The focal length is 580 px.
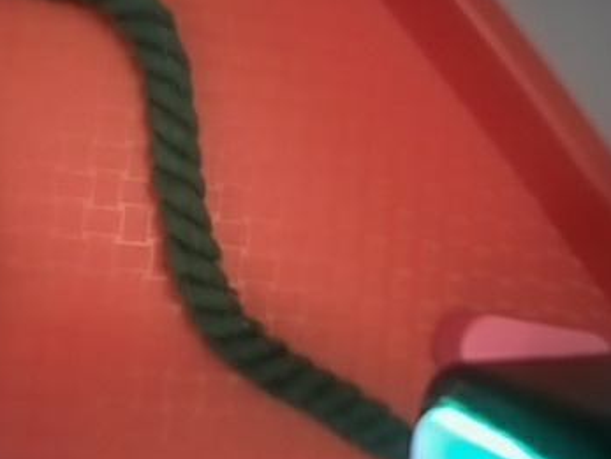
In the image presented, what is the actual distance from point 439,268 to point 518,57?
6.7 cm

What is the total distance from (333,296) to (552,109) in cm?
8.6

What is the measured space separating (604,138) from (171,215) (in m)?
0.136

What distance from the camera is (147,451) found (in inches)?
5.57

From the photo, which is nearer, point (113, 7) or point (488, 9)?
point (113, 7)

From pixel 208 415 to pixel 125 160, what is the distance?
69mm

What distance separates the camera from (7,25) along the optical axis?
0.452 ft

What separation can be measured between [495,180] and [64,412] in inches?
5.38

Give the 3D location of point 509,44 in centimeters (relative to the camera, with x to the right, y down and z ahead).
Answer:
(6.0, -5.4, 18.0)

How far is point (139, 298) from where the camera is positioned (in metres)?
0.144

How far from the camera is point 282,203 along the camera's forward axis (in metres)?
0.158

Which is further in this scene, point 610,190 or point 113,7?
point 610,190

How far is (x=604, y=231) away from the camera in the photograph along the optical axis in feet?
0.601

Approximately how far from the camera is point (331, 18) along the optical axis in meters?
0.167

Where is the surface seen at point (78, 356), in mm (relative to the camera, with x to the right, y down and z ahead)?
(-56, 32, 138)

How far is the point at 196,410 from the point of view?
0.146 meters

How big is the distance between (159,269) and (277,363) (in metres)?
0.038

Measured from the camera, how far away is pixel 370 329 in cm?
16.4

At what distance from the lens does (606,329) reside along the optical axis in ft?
0.617

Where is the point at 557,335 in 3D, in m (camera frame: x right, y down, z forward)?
(0.072, 0.030, 0.174)

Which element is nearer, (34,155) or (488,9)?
(34,155)
